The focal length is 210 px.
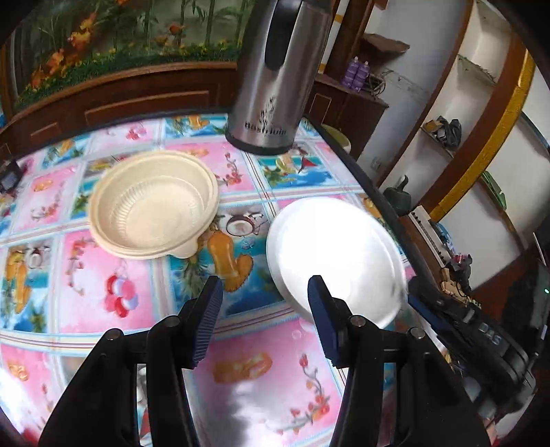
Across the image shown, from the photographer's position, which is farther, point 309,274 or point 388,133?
point 388,133

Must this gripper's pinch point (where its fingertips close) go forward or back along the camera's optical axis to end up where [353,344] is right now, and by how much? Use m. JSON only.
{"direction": "back", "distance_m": 0.064}

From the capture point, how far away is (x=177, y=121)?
1.190 ft

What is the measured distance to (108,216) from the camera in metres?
0.189

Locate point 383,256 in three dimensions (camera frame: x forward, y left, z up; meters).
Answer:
(0.209, -0.134, -0.035)

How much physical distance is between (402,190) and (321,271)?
4.155 feet

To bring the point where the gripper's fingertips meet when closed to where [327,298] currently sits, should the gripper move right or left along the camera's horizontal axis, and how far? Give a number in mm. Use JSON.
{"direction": "right", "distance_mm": 29}

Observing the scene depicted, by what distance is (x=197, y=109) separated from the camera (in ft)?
1.332

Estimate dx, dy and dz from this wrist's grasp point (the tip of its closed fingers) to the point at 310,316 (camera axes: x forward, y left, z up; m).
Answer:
(0.016, -0.035, -0.033)

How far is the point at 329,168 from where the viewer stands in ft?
1.194

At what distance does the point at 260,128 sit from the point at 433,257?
113.0cm

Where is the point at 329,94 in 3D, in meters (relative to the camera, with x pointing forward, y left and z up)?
(1.045, -0.386, 0.776)

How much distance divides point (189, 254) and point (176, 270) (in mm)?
44

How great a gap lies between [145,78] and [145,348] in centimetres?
109.1

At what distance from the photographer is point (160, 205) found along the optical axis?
0.792 ft

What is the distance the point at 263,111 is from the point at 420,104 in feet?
4.302

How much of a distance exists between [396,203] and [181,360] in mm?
1325

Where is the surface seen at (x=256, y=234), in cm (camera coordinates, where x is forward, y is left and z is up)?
(24.7, 0.9, -1.1)

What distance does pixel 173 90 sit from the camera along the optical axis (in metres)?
0.811

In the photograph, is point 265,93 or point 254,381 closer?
point 254,381

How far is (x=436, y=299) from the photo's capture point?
0.121 metres

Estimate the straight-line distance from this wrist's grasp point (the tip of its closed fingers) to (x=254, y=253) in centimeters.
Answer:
10.2

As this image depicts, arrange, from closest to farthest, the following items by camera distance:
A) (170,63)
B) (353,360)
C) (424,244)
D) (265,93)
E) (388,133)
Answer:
1. (353,360)
2. (265,93)
3. (170,63)
4. (424,244)
5. (388,133)

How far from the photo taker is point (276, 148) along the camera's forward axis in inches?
13.25

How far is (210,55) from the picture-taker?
777 millimetres

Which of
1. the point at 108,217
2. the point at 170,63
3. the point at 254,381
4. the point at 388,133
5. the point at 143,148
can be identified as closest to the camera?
the point at 254,381

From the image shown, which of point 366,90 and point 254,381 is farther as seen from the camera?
point 366,90
